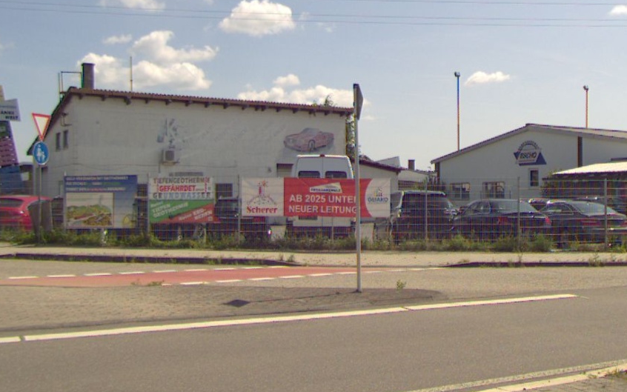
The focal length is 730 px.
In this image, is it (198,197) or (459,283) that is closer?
(459,283)

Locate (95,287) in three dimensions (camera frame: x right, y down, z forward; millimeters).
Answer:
(-3095, 1257, 10668)

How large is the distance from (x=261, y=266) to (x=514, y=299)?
606 cm

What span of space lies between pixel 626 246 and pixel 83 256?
13.6 m

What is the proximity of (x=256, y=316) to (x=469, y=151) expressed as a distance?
154 ft

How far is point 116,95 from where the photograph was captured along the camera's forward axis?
33058 millimetres

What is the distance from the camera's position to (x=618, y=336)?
7324 mm

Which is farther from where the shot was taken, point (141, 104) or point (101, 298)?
point (141, 104)

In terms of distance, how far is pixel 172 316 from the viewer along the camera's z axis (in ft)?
28.2

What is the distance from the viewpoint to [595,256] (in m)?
16.9

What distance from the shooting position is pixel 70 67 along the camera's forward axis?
1272 inches

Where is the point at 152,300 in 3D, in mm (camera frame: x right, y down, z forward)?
(-2037, 1278, 9468)

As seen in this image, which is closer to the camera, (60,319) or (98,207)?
(60,319)

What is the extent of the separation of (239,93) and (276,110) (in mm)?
2458

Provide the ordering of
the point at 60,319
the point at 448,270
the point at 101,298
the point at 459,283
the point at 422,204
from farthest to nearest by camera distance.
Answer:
the point at 422,204 > the point at 448,270 > the point at 459,283 > the point at 101,298 > the point at 60,319

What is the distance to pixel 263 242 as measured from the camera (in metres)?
19.5

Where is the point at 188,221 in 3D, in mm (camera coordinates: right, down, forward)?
(-3350, 664, 19983)

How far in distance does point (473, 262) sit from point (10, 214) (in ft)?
47.5

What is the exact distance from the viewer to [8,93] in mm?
42464

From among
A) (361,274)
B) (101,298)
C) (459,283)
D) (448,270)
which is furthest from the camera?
(448,270)

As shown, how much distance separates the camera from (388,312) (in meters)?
8.80

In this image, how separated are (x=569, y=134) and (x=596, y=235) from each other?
2732 centimetres

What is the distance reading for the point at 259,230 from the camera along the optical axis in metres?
19.7
